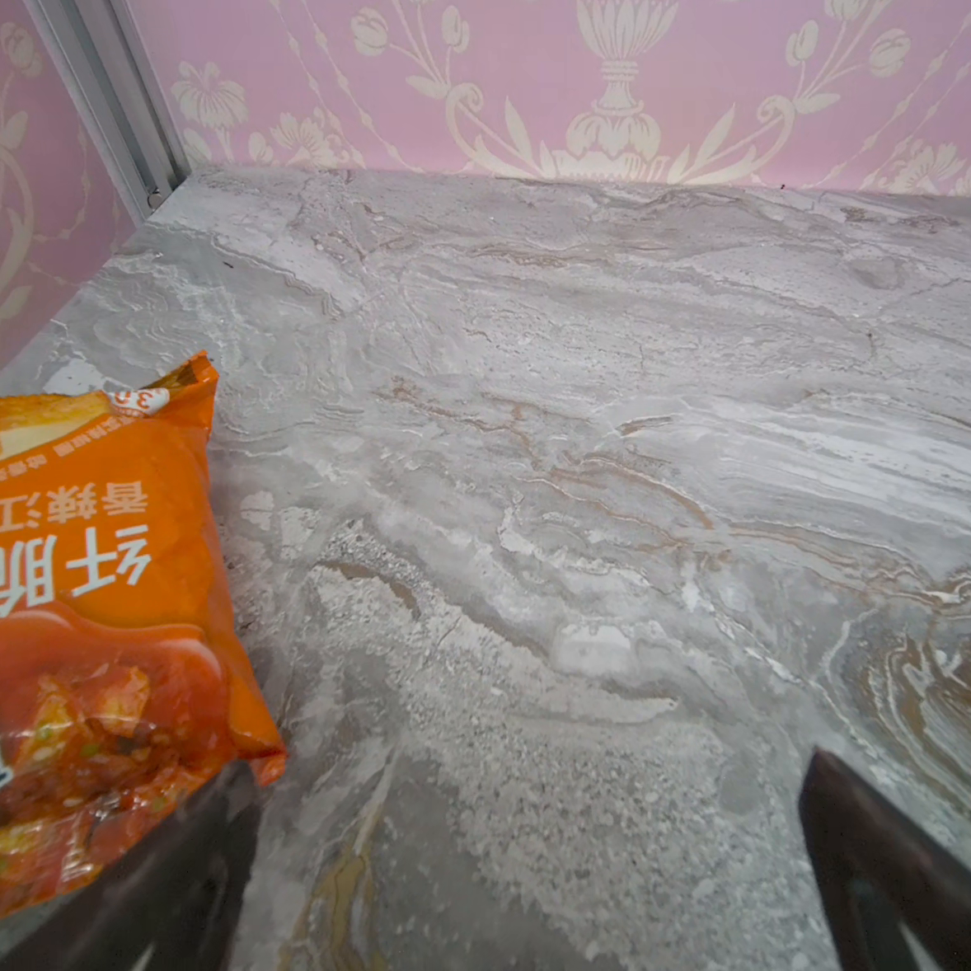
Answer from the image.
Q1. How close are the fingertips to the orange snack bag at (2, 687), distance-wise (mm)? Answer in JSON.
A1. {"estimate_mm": 115}

